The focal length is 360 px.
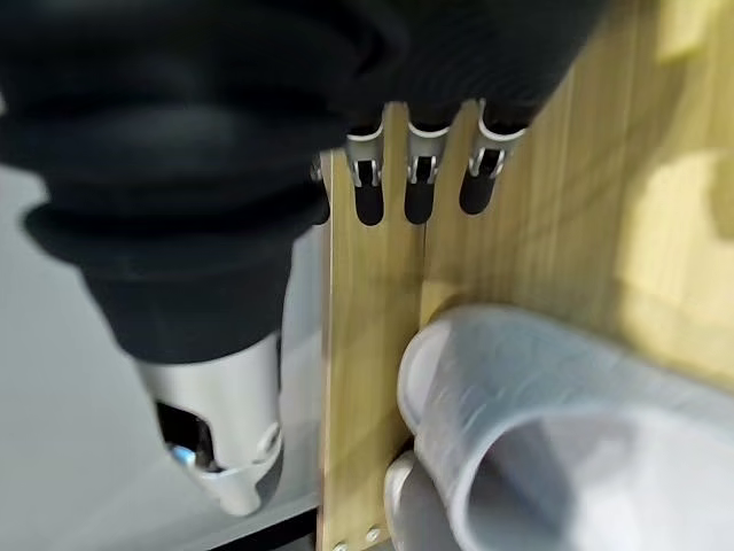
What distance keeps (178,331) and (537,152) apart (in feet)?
0.67

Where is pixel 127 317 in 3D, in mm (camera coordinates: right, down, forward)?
(-41, 5, 67)

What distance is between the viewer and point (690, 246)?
0.485 feet

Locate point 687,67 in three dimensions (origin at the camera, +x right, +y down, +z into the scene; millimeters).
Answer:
(135, -91, 142)

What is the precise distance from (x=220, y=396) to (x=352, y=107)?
0.06 meters

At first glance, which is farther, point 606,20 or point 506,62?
point 606,20

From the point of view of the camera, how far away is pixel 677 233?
0.15 metres

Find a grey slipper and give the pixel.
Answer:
[539, 419]

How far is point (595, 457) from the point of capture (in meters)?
0.15

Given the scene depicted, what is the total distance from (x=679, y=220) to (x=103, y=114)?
199mm

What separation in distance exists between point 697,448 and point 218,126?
0.537ft

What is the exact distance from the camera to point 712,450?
0.11 meters

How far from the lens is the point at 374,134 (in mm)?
131

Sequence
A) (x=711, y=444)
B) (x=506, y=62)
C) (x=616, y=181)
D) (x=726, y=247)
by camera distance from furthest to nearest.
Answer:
(x=616, y=181)
(x=726, y=247)
(x=711, y=444)
(x=506, y=62)

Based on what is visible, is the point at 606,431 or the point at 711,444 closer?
the point at 711,444

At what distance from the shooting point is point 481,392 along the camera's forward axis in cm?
13.1

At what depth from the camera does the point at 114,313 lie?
0.220ft

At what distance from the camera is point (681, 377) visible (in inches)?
5.56
